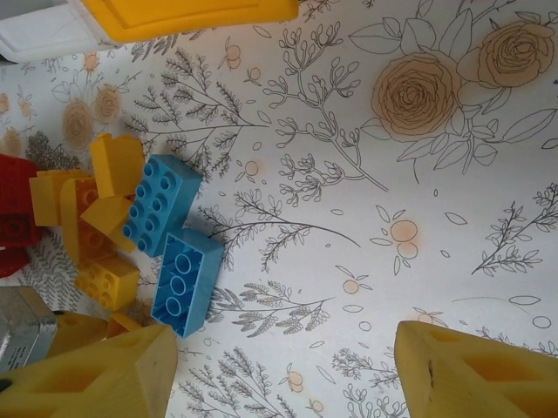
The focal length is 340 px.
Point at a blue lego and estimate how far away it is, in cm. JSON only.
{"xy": [167, 189], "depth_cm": 20.9}
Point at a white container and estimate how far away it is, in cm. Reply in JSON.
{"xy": [39, 30], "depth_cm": 22.2}
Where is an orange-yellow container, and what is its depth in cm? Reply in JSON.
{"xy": [128, 21], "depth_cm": 18.6}
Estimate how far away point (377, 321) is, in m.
0.182
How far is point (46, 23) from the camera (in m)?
0.215
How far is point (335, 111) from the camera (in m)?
0.179
